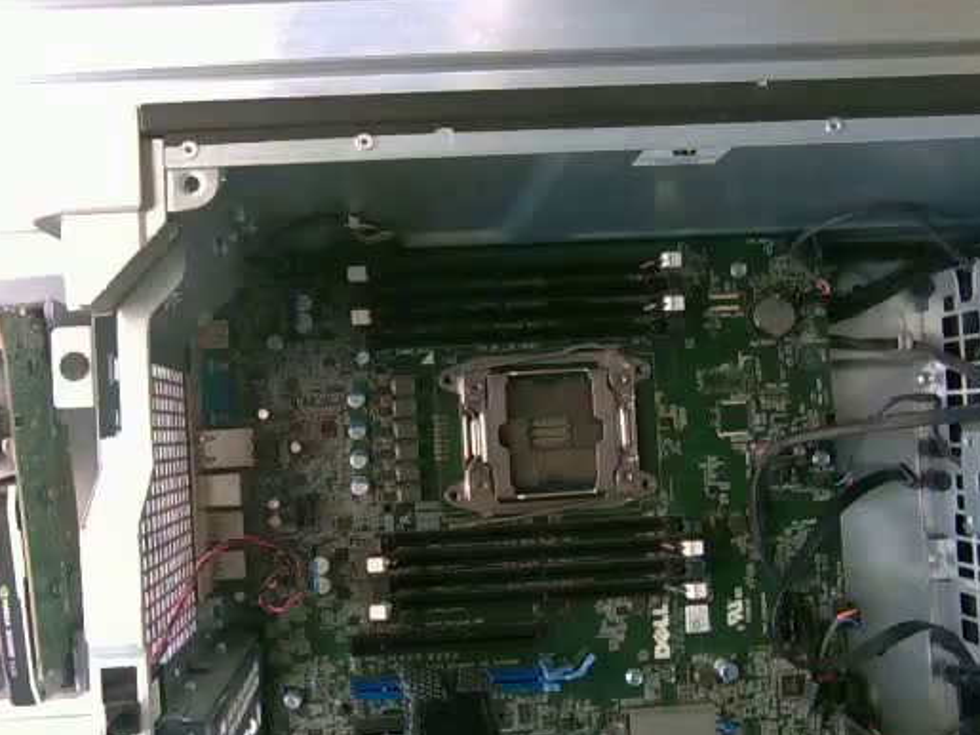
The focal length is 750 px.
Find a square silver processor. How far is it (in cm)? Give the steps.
Pixel: (548, 417)
Edge pixels: (463, 437), (635, 426)
Apparent span = √((635 − 463)² + (437 − 426)²) = 172 px
True span ≈ 8.3 cm
Depth = focal length × true span ÷ apparent span = 750 × 8.3 ÷ 172 = 36.2 cm
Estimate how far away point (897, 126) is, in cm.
21.8
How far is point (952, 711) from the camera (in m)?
0.368
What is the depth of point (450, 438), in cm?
36.0
